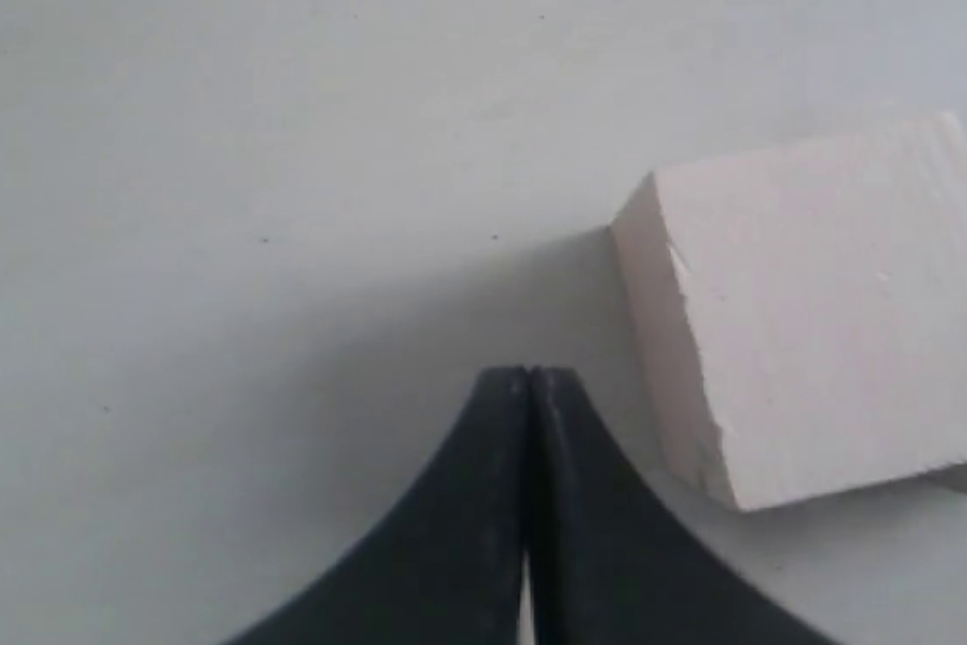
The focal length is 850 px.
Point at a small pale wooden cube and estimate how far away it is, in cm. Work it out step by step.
Location: (839, 342)
Edges: (796, 144), (873, 482)
Span in pixels = sqrt((873 - 796)^2 + (482 - 144)^2) = 347 px
Actual span: about 8.0 cm
Depth = focal length * actual span / span in pixels = 850 * 8.0 / 347 = 19.6 cm
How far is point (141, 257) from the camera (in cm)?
27.8
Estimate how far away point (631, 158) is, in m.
0.290
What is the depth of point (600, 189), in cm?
28.7
